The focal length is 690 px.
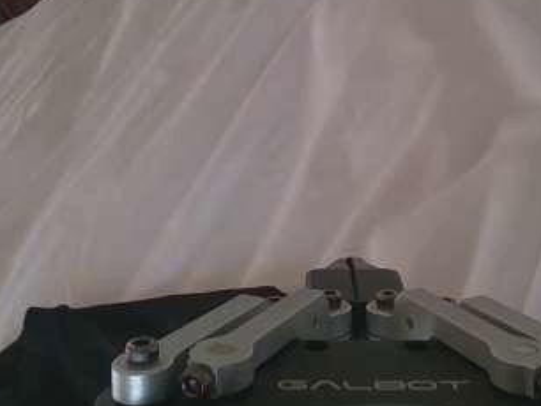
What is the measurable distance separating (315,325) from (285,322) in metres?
0.014

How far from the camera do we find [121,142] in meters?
0.614

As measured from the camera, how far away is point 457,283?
0.294 meters

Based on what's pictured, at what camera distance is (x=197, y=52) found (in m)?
0.667

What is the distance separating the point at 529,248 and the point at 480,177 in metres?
0.058

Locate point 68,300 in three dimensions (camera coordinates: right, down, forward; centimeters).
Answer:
(-13.4, 6.4, 47.8)

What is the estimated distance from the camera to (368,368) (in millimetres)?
139

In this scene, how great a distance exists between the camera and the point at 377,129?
1.337ft

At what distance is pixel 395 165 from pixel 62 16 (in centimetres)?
91.3

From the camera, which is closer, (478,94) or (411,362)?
(411,362)

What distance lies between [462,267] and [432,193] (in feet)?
0.188

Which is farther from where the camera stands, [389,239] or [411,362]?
[389,239]

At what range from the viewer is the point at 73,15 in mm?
1112

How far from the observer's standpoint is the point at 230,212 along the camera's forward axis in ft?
1.468

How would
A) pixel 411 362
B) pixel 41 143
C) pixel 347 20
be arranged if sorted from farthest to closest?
pixel 41 143 → pixel 347 20 → pixel 411 362

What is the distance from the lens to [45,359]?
0.436 metres

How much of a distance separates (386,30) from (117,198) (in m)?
0.238

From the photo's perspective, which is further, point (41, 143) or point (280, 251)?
point (41, 143)

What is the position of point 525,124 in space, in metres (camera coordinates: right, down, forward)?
(0.127, -0.039, 0.334)

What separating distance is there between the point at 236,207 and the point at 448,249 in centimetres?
17.3

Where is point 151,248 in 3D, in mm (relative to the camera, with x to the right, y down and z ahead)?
(-78, 29, 467)

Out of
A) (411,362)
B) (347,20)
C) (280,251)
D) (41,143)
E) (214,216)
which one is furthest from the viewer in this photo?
(41,143)

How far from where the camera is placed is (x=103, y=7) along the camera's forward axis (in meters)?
1.040
